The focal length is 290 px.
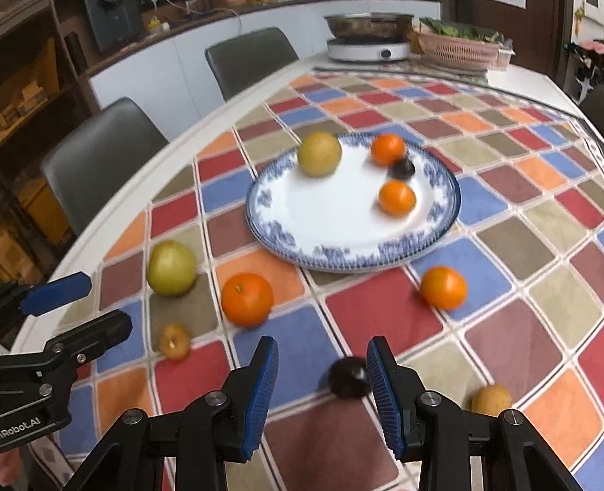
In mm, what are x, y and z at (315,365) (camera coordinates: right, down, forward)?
(8, 80, 181)

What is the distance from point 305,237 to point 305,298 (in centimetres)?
5.7

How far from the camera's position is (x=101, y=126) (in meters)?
0.639

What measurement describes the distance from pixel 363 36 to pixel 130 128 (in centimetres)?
70.2

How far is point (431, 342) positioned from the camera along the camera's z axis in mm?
175

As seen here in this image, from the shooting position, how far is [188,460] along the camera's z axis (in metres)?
0.048

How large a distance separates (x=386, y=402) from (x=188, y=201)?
33.3 centimetres

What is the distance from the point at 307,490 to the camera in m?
0.126

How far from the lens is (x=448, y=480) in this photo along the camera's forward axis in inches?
1.55

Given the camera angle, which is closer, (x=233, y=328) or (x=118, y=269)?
(x=233, y=328)

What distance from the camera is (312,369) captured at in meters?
0.180

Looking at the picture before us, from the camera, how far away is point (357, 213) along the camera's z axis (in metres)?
0.266

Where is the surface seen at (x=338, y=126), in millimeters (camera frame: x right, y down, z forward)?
(51, -178, 402)

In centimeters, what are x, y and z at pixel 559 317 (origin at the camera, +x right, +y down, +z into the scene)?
(20.6, 5.4, 15.7)

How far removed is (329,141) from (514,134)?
0.317m

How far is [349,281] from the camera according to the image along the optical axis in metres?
0.221

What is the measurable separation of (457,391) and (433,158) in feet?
0.803

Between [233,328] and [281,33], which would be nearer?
[233,328]

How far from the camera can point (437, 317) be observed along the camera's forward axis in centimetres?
18.6

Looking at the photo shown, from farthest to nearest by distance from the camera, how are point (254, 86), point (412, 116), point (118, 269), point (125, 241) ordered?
point (254, 86), point (412, 116), point (125, 241), point (118, 269)

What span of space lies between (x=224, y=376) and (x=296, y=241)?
12.4cm

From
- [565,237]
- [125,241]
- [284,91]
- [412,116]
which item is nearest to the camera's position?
[565,237]

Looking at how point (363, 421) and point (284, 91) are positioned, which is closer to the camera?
point (363, 421)
